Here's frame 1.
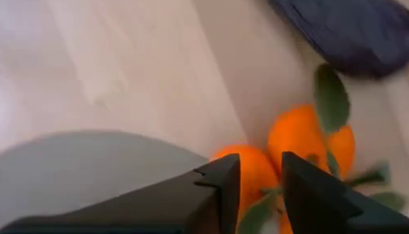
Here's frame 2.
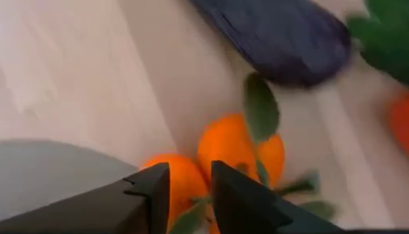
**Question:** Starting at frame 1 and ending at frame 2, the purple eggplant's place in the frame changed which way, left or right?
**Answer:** left

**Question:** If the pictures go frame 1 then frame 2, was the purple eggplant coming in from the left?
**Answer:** no

